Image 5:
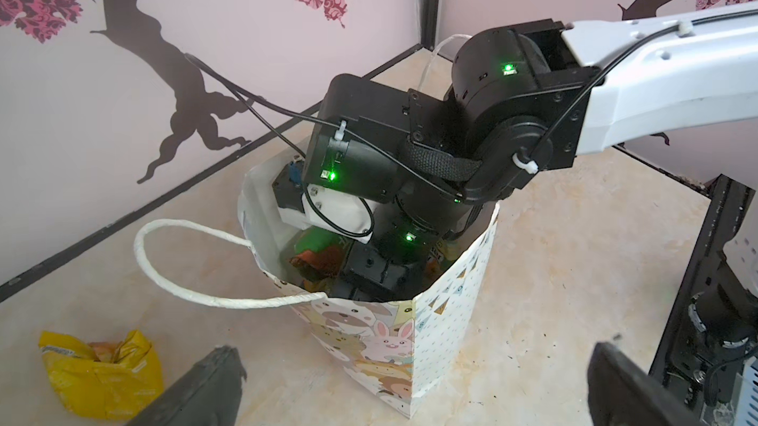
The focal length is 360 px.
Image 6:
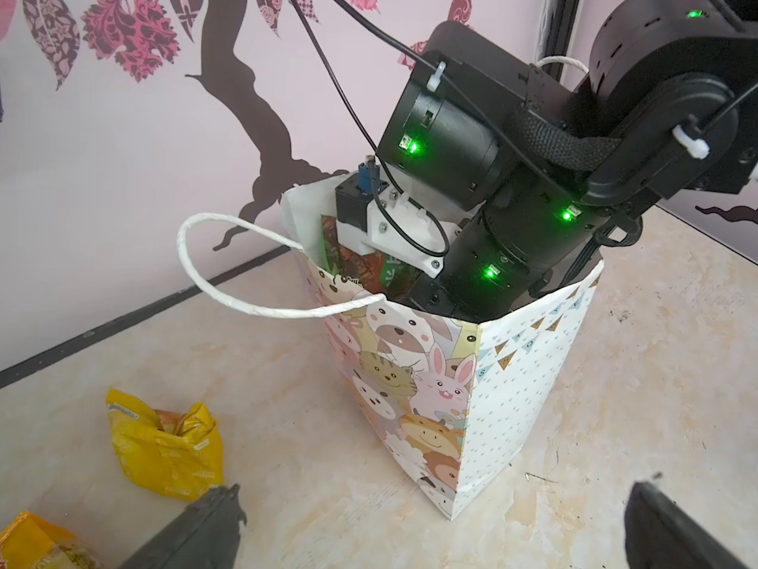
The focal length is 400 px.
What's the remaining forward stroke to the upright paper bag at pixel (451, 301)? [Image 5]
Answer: Something like 5.9 inches.
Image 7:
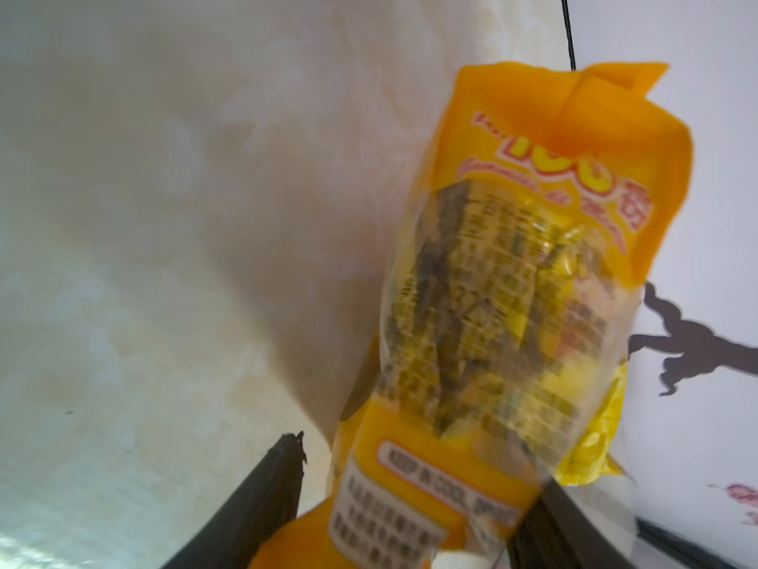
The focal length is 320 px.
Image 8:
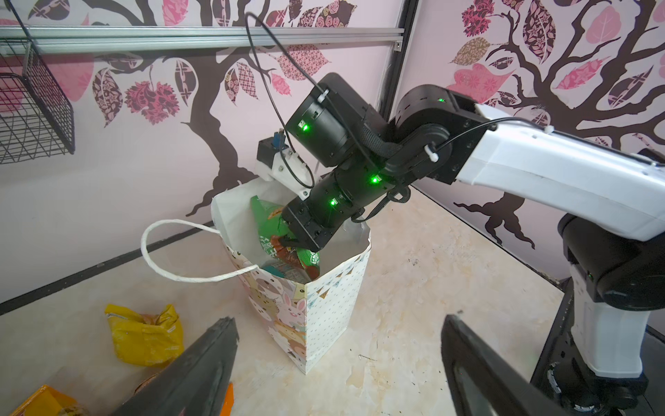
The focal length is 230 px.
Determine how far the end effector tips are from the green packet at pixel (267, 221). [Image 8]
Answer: Estimated at 11.0 inches.
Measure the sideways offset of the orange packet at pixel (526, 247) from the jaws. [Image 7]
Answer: It's 1.1 inches right.
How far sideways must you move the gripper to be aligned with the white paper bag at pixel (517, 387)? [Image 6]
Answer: Maybe 2.7 inches right.
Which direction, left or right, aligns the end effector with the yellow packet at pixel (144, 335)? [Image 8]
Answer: Left!
